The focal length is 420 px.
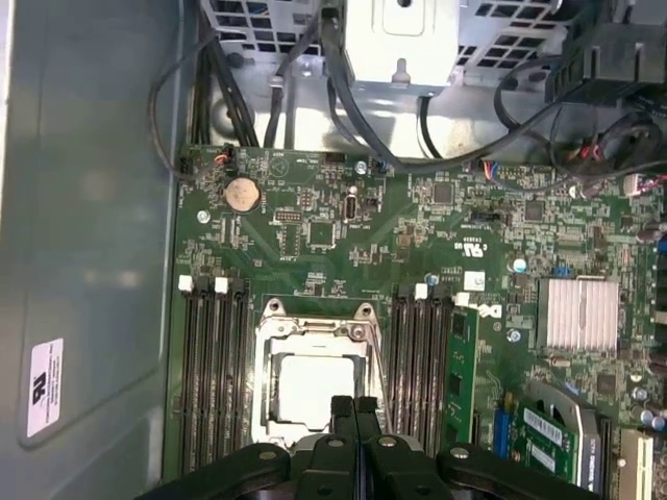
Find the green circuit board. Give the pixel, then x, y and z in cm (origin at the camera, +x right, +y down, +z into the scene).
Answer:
[314, 230], at (-1.0, -1.5, 25.4)

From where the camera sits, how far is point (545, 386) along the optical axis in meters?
0.215

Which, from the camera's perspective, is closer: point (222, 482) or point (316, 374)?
point (222, 482)

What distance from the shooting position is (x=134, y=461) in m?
0.221

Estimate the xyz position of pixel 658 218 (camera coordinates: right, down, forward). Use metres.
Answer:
(0.208, -0.023, 0.260)

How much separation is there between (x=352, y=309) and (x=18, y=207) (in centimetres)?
17.7

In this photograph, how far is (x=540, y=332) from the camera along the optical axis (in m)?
0.252

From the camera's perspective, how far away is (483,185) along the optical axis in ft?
0.844

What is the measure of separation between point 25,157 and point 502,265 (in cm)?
24.2

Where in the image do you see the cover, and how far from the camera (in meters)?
(314, 331), 0.246 meters

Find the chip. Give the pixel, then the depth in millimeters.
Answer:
(314, 384), 244 millimeters

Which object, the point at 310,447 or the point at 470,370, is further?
the point at 470,370

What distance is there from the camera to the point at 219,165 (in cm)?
25.3

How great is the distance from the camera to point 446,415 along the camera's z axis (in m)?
0.244

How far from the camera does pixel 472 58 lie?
0.255m

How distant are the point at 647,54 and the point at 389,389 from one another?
0.697 feet

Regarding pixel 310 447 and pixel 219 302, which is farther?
pixel 219 302

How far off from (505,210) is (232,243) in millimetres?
170

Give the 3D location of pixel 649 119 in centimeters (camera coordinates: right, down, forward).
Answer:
(19.5, -8.3, 25.0)

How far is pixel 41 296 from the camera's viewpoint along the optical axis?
5.33 inches
